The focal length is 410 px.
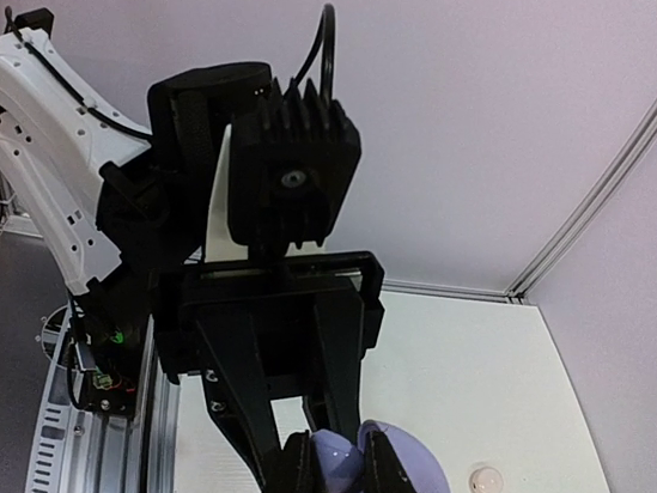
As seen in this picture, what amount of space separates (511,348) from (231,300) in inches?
26.90

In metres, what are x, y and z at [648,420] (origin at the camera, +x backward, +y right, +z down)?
(-0.495, 0.534, 0.295)

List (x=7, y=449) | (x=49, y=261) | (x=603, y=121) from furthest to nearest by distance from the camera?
(x=603, y=121)
(x=49, y=261)
(x=7, y=449)

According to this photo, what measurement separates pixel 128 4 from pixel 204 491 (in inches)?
22.13

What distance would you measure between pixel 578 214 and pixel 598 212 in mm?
44

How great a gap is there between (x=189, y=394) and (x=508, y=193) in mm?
590

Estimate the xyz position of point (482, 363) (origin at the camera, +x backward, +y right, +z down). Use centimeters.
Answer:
(-64.8, 26.4, 20.1)

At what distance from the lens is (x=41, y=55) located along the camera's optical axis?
247 millimetres

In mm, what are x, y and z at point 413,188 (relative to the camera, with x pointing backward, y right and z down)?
(-634, 135, -92)

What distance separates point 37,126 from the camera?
25.0 cm

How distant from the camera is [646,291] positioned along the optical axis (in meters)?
0.553

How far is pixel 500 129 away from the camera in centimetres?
56.5

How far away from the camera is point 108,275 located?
14.22 inches

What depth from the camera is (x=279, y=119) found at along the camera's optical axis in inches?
4.01

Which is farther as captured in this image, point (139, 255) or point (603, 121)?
point (603, 121)

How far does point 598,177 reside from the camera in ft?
2.144

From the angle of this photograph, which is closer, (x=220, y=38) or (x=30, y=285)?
(x=220, y=38)

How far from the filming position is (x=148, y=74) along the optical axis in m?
0.450

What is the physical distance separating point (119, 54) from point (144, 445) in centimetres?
46.8

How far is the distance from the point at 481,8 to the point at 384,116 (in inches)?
7.81

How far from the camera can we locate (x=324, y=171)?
0.112 metres

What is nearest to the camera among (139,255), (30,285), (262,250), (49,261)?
(262,250)

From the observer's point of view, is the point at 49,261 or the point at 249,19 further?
the point at 49,261
